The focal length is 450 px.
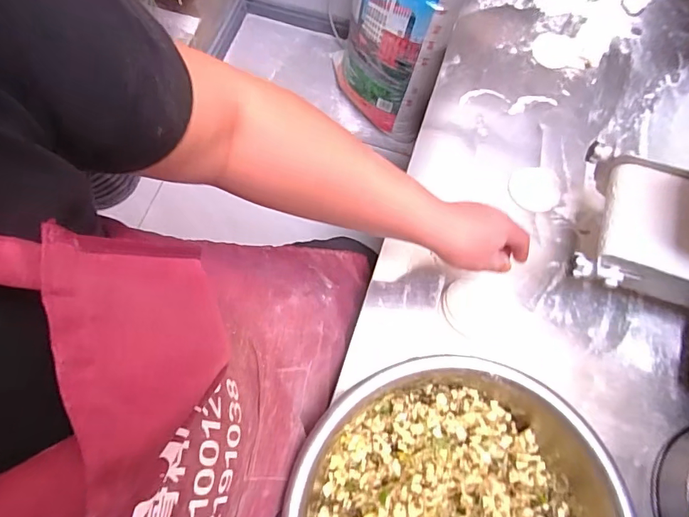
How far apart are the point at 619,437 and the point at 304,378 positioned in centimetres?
39.2

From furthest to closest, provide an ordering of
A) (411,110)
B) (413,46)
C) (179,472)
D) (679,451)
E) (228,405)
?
(411,110), (413,46), (679,451), (228,405), (179,472)

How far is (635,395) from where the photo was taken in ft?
1.868

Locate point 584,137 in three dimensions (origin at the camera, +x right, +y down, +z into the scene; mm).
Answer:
(358, -180, 677)

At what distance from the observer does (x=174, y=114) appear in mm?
260

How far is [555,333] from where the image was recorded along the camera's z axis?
23.25 inches

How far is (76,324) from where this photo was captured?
6.91 inches

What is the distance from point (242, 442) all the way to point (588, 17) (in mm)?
836

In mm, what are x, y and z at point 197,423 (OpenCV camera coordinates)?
(-99, 111, 306)

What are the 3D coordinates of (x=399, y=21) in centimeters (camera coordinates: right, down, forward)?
(14.9, -64.4, 123.0)

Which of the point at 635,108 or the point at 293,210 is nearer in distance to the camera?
the point at 293,210

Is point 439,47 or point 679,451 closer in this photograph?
point 679,451

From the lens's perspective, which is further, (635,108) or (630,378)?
(635,108)

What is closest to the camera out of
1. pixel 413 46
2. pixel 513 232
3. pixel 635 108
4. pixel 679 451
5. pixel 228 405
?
pixel 228 405

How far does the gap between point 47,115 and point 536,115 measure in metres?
0.676

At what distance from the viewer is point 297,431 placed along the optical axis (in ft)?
1.528

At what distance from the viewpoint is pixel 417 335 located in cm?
58.3

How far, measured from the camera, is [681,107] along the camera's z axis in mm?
709

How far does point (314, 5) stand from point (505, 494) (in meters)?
1.644

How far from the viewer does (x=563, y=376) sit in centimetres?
57.2

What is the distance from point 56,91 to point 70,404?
5.02 inches

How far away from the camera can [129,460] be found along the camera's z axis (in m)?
0.166

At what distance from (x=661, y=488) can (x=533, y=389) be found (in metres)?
0.234
